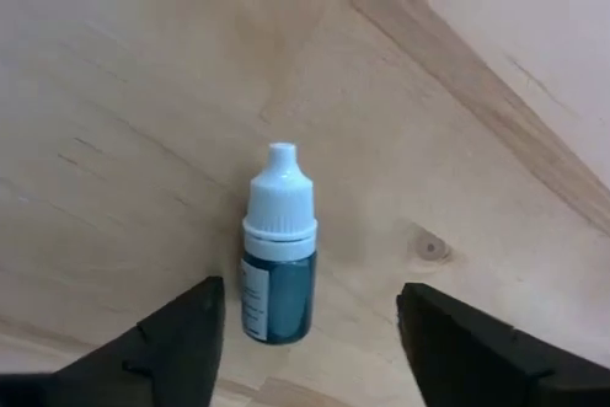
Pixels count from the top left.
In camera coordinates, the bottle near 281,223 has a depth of 9.4 centimeters.
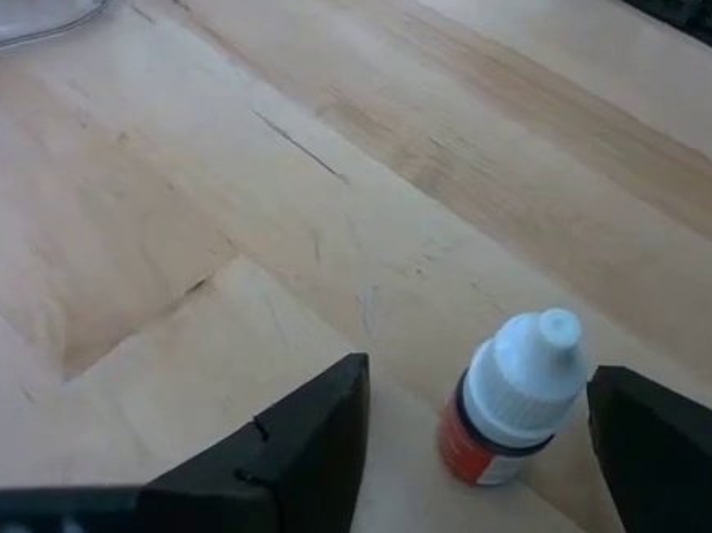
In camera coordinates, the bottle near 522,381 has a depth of 6.5 centimeters.
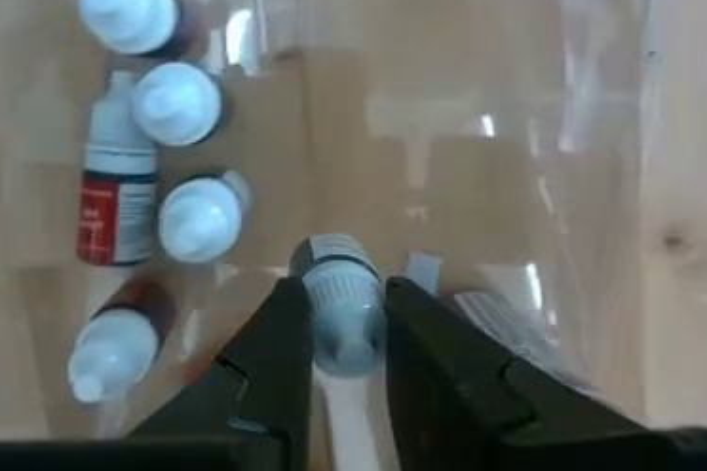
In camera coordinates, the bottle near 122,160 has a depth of 14.7 centimeters.
